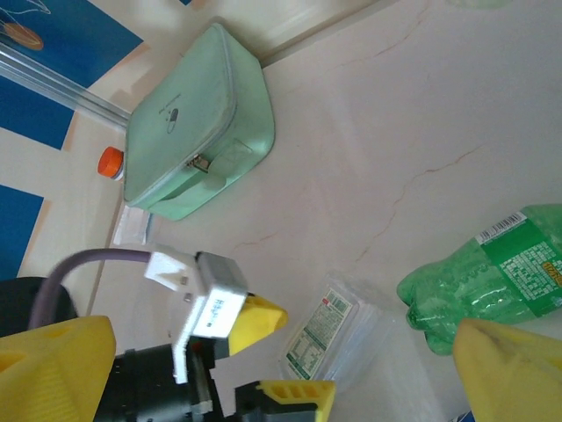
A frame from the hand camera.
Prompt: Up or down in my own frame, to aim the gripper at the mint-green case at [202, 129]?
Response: Down.

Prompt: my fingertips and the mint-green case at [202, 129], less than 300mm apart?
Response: No.

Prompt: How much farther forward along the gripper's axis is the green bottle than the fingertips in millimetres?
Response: Roughly 98mm.

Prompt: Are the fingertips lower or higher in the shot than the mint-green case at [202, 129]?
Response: Lower.

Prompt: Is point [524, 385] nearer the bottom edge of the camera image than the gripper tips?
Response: Yes.

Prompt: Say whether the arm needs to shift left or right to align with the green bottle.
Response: Right.

